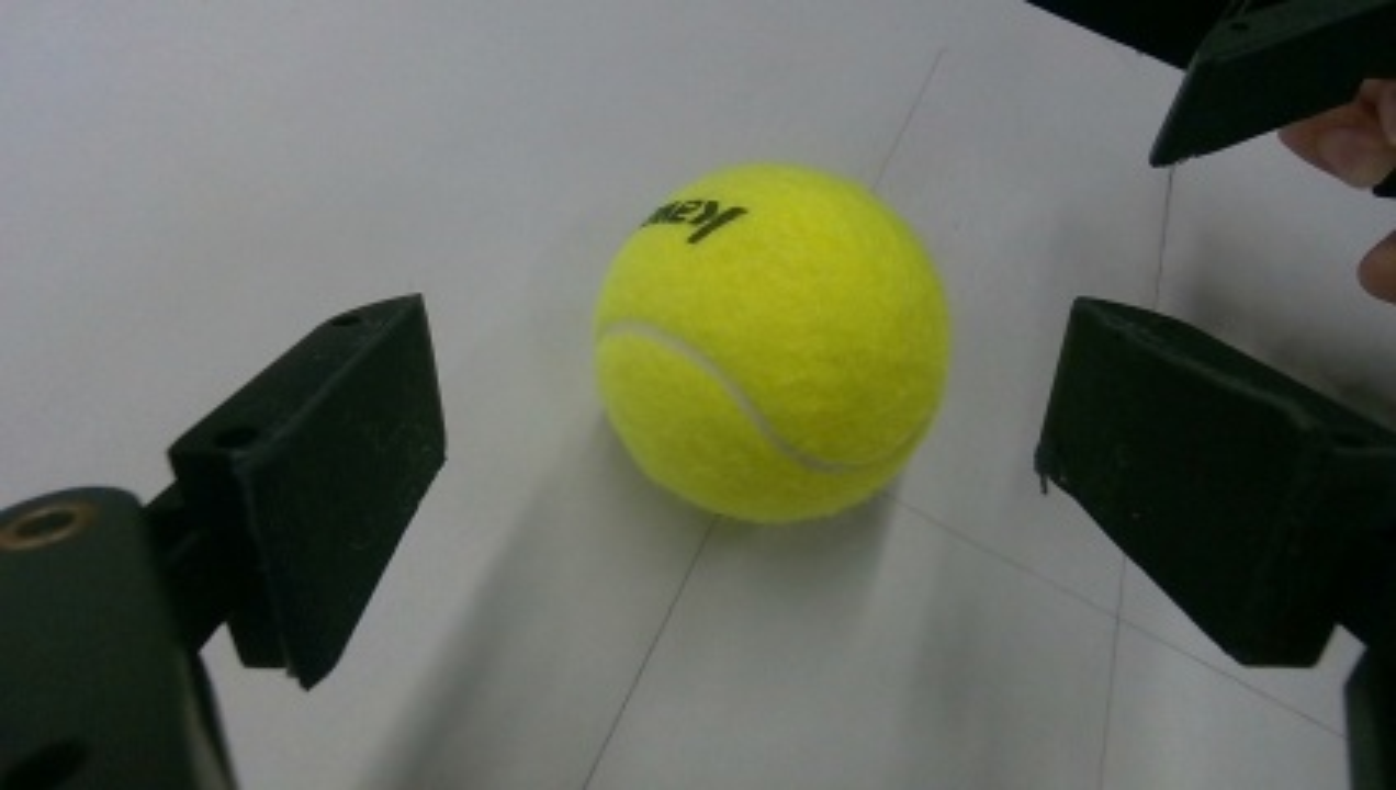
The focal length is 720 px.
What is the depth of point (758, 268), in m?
0.108
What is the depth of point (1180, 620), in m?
0.166
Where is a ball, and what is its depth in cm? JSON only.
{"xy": [772, 343], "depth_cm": 10.6}
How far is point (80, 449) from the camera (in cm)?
13.3
